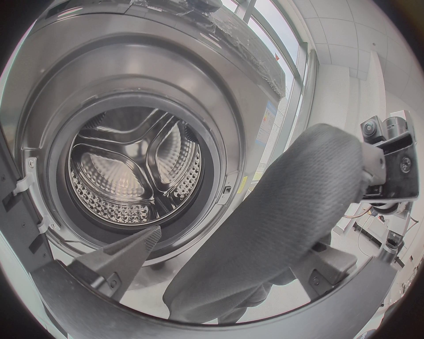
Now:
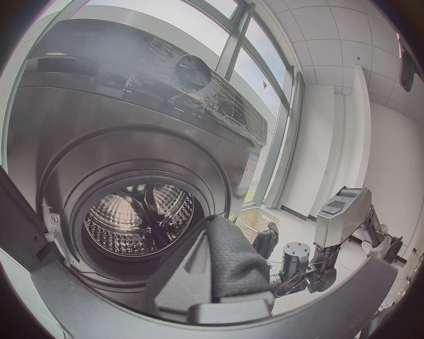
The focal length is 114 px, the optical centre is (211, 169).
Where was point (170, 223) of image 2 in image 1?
[175, 193]
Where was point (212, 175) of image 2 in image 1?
[225, 114]
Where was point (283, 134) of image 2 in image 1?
[296, 111]
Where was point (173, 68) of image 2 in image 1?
out of view
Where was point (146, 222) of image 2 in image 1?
[149, 191]
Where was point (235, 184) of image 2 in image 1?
[251, 135]
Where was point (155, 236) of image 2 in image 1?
[159, 207]
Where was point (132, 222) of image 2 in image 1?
[133, 193]
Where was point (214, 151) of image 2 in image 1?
[228, 80]
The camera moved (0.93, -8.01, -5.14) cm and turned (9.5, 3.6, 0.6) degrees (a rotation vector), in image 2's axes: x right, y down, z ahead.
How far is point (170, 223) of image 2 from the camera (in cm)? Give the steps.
Same point in image 1: (175, 193)
Lens distortion: too large to triangulate
Depth by eye ≈ 54.5 cm
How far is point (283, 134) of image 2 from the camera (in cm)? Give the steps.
Same point in image 1: (296, 111)
Lens distortion: too large to triangulate
Depth by eye ≈ 178.7 cm
